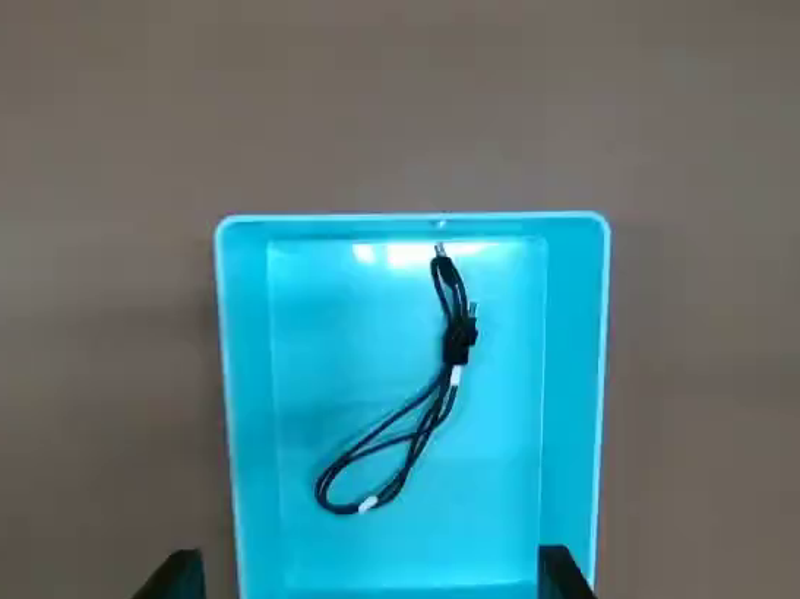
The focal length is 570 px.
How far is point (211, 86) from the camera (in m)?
0.419
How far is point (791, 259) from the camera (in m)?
0.457
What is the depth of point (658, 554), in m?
0.496
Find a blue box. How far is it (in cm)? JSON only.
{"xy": [413, 590], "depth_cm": 48.4}
